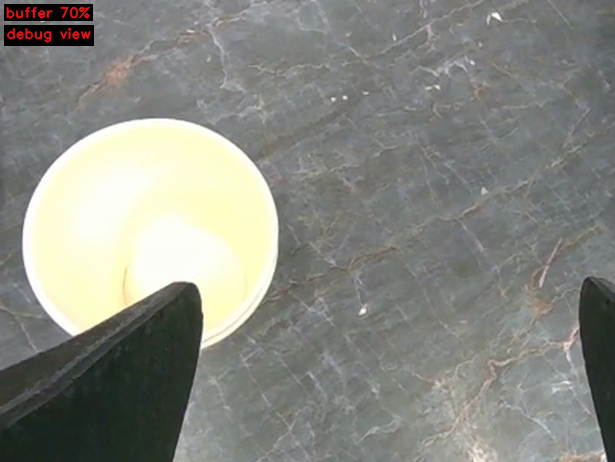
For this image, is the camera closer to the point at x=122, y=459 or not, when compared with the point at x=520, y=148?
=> yes
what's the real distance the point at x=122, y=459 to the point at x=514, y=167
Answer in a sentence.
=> They're about 13.4 in apart.
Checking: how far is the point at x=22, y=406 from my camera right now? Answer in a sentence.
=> Its depth is about 3.4 in.
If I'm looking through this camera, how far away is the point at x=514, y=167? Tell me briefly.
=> 15.8 in or so.
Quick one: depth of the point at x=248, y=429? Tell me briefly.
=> Maybe 13.9 in.
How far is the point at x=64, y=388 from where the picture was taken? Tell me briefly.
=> Close to 3.7 in.
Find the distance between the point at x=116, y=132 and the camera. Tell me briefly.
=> Roughly 10.0 in from the viewpoint.
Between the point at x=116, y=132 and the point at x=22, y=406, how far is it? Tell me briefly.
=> Roughly 7.1 in.
